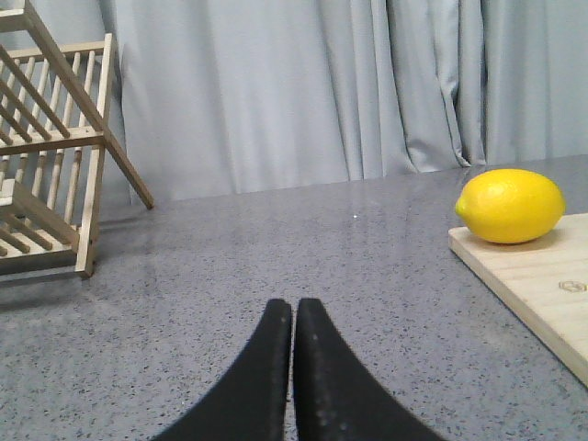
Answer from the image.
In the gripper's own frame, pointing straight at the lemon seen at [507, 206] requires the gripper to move down.
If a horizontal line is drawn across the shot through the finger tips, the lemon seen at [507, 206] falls above it.
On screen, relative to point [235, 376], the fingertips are higher.
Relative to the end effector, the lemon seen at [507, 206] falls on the right.
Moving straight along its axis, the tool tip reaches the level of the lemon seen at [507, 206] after 24.4 cm.
